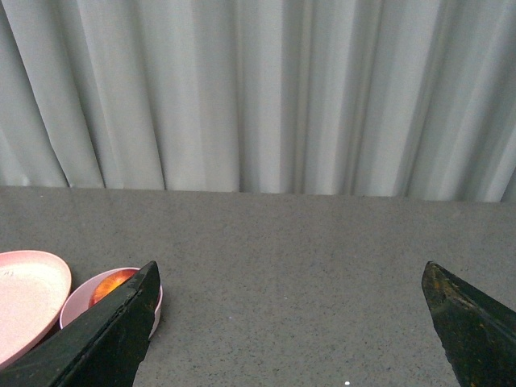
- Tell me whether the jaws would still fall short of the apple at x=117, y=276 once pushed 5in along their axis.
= yes
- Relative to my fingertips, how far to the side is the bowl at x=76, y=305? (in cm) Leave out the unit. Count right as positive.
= -24.2
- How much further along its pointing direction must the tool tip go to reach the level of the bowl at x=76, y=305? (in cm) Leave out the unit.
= 20.6
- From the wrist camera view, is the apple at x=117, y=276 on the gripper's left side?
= yes
